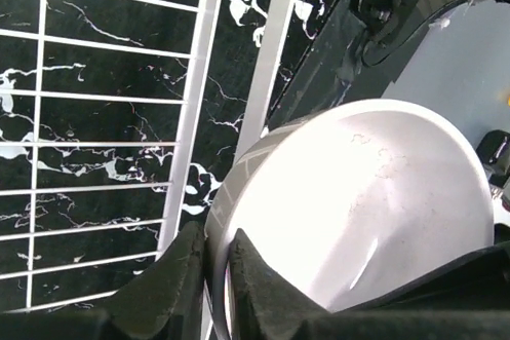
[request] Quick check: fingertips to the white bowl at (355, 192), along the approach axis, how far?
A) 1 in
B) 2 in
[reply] A
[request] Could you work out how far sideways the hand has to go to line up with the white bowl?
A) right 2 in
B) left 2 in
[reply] A
